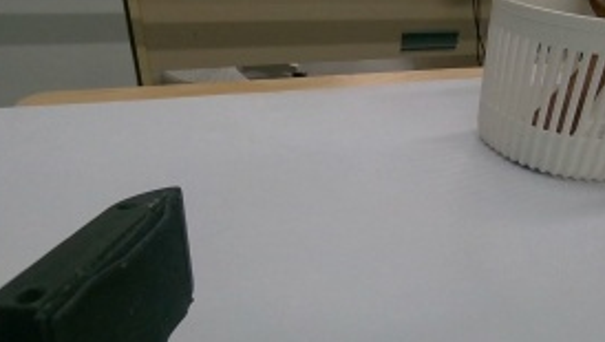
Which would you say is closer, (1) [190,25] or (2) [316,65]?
(1) [190,25]

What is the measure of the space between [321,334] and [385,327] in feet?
0.084

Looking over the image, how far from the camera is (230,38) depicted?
56.16 inches

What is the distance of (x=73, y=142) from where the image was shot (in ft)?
1.108

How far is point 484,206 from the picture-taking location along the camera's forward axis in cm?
26.3

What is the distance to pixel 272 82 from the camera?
0.497 metres

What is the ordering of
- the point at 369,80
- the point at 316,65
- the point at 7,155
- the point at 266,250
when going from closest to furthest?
1. the point at 266,250
2. the point at 7,155
3. the point at 369,80
4. the point at 316,65

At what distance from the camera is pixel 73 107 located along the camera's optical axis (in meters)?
0.394

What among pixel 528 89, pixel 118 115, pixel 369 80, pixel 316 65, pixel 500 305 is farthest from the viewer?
pixel 316 65

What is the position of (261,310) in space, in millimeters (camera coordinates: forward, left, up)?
(199, 16, -57)

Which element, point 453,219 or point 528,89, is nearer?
point 453,219

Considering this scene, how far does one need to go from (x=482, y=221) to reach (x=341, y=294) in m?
0.096

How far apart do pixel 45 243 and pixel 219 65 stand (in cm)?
127.3

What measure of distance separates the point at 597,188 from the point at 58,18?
1.314 meters

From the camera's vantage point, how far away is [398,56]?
158.4 centimetres

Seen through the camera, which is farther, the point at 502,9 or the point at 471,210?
the point at 502,9

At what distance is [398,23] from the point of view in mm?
1525

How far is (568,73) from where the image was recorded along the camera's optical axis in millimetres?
260

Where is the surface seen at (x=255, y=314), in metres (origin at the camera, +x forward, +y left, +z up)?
(0.197, 0.018, -0.058)

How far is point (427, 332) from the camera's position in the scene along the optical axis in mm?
185

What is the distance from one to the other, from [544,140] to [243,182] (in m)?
0.186

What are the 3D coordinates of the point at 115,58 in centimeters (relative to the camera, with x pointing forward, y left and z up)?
(134.4, 48.6, 29.8)

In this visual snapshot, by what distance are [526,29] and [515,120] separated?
0.186ft
